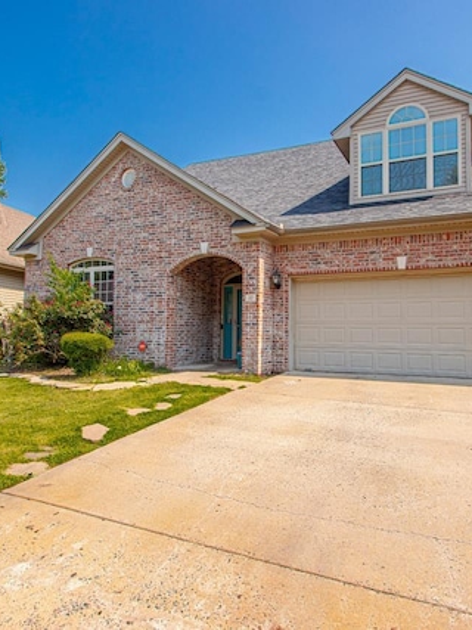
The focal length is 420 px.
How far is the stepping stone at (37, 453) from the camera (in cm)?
450.0
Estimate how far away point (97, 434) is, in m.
5.23
